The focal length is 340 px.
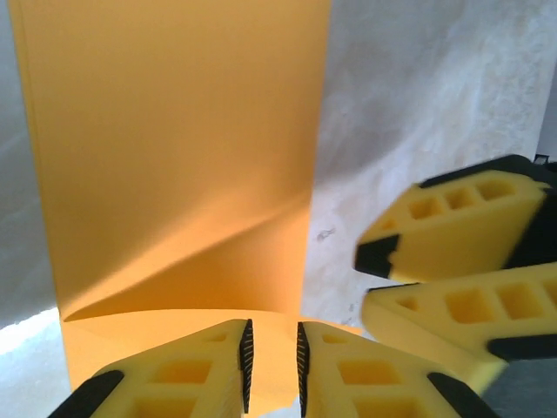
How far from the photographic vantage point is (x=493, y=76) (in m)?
0.277

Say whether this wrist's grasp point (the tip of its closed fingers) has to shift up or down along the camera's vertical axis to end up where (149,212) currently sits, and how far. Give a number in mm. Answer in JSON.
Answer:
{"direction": "up", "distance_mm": 34}

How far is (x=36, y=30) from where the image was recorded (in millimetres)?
75

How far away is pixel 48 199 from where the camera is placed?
86mm

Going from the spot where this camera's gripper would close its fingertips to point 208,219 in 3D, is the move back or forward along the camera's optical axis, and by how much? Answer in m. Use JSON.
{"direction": "forward", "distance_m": 0.028}

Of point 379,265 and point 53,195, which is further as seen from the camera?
point 379,265

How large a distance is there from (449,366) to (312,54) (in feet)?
0.379

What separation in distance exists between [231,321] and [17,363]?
0.198 feet

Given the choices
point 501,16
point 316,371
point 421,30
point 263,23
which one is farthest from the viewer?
point 501,16

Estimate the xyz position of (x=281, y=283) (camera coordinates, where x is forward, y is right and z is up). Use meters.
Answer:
(0.162, 0.004, -0.034)

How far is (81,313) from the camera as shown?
0.327 ft

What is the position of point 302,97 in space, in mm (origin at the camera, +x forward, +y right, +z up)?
(136, 12, 45)

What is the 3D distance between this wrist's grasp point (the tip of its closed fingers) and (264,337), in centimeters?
7.5

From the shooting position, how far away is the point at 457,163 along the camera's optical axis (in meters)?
0.277

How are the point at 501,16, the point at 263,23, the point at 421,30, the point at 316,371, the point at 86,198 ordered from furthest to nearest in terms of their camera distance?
the point at 501,16, the point at 421,30, the point at 263,23, the point at 86,198, the point at 316,371

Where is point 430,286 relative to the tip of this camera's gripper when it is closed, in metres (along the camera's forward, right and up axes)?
(0.006, 0.045, 0.012)

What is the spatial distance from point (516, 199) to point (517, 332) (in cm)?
4.8

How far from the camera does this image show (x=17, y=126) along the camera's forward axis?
77mm

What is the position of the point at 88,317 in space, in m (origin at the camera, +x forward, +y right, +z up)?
(0.102, -0.055, -0.032)

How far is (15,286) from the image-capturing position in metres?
0.086

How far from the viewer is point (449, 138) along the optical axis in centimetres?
25.1

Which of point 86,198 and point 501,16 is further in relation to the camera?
point 501,16

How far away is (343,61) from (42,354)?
151mm

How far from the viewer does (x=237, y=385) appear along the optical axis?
7.3 cm

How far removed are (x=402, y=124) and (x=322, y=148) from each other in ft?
0.237

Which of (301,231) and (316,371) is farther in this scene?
(301,231)

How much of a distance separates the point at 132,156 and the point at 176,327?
0.065 meters
